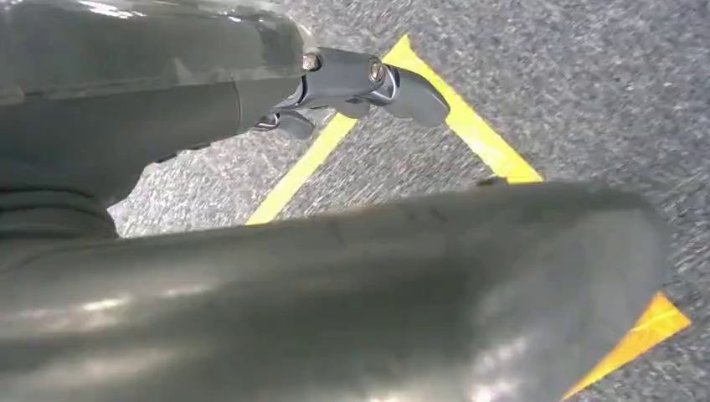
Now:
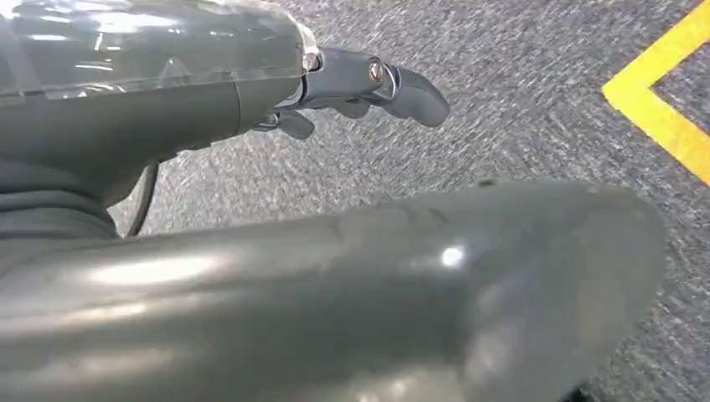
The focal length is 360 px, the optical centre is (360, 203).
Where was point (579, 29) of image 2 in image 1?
out of view
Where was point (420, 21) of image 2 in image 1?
out of view
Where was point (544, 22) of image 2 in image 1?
out of view
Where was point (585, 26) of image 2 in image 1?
out of view
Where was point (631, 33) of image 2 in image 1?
out of view
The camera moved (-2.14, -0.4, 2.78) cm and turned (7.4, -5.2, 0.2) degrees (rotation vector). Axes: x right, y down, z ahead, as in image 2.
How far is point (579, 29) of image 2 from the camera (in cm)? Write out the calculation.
Match in image 1: out of view, so can't triangulate
Depth by eye ≈ 54.8 cm
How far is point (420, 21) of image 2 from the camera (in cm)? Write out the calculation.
Match in image 1: out of view, so can't triangulate
Depth by eye ≈ 67.0 cm
